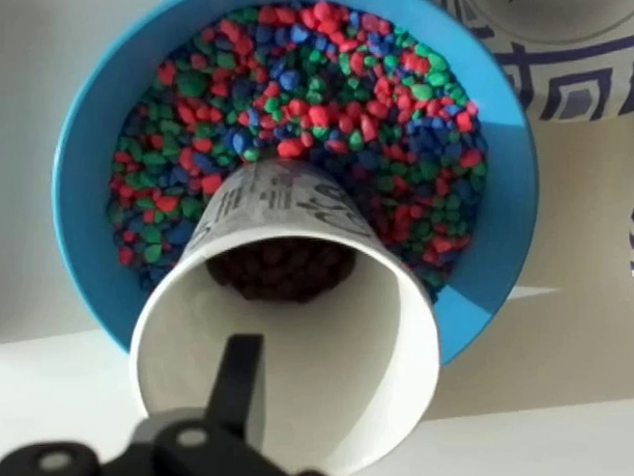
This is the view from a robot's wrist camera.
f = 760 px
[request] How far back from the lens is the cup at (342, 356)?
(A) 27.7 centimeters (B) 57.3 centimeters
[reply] A
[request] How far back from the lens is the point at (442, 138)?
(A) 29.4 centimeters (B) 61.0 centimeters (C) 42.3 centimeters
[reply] A
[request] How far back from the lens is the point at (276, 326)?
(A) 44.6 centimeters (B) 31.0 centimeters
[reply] B
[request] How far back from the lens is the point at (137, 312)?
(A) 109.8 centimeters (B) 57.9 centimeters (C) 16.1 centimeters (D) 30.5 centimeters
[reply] D
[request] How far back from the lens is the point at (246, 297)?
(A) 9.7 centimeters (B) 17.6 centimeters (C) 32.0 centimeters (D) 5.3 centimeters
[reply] C
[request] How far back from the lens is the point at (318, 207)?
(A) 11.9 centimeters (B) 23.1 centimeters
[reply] B
